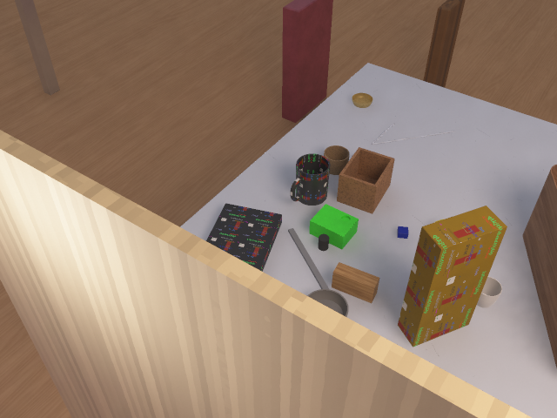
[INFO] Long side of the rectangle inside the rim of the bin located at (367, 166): 0.095 metres
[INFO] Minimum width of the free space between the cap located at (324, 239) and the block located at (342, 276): 0.071 metres
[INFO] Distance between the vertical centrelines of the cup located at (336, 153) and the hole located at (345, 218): 0.210 metres
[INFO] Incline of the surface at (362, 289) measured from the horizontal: 89 deg
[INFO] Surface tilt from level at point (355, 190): 90 deg
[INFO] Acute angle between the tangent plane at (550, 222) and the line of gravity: 0 deg
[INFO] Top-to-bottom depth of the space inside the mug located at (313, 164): 0.083 metres
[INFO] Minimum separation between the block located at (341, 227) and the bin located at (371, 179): 0.056 metres
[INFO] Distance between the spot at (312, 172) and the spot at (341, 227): 0.179 metres
